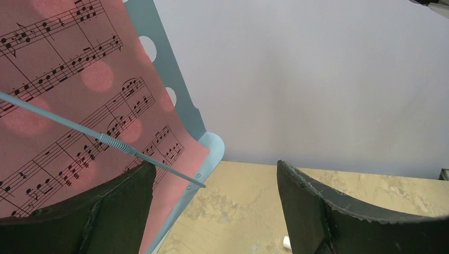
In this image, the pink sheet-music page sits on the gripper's left.
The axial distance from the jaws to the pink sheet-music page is 38 mm.
